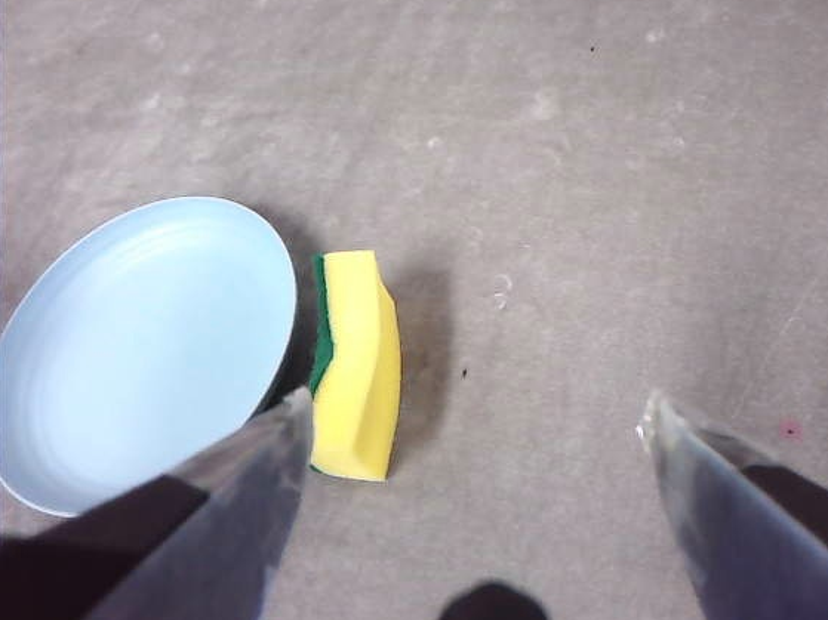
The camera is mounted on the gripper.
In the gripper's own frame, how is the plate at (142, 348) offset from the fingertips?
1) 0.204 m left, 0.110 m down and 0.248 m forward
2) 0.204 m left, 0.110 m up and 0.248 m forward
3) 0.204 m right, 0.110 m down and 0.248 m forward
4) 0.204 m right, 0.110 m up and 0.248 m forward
1)

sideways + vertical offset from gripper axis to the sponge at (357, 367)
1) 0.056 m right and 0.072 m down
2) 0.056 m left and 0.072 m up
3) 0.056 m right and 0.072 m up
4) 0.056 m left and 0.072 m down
4)

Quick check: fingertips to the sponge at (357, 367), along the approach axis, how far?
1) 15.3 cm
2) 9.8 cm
1)

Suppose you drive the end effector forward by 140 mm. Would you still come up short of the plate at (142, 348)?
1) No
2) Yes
2)

